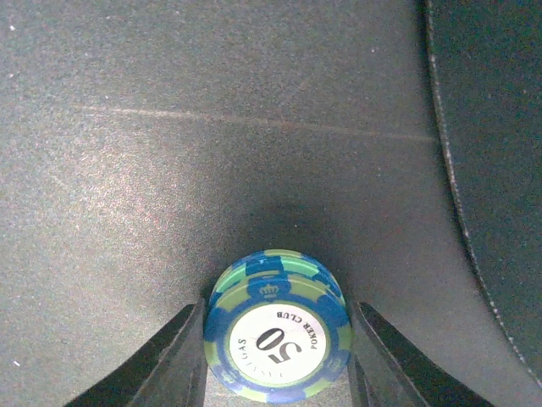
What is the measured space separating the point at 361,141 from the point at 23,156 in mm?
88

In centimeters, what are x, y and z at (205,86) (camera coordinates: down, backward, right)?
(-2.9, -8.1, -1.5)

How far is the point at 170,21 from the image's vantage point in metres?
0.076

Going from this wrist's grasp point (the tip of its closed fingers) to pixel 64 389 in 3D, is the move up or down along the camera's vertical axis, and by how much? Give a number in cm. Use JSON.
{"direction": "down", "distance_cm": 2.8}

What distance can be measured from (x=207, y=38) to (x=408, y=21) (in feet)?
0.155

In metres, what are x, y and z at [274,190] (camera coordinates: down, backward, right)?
(-0.004, -0.089, 0.002)

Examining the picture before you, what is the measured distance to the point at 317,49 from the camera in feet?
0.257

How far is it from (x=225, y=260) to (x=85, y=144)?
4.8 cm

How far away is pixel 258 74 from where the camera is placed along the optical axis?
80 mm

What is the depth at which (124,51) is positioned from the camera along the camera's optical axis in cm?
7.8

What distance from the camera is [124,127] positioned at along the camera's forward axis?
0.083 m

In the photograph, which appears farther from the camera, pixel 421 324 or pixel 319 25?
pixel 421 324

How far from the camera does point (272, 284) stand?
8.1 centimetres

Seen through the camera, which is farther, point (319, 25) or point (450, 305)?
point (450, 305)

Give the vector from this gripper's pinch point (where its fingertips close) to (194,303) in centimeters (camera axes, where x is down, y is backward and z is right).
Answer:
(-0.4, -0.3, -2.5)

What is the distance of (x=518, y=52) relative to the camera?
0.254 ft

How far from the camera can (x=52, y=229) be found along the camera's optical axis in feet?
0.300

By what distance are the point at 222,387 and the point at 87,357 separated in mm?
44

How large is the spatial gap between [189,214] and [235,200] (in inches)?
0.53

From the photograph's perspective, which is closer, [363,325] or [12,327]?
[363,325]

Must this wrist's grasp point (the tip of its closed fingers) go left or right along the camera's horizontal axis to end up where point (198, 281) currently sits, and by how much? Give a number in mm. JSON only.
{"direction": "left", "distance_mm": 23}

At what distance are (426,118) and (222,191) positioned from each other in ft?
0.182

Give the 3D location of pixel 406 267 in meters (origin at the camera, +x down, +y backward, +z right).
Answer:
(0.018, -0.096, 0.040)

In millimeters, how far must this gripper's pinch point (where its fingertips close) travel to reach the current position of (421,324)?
45

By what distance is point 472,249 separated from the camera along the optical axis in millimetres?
93
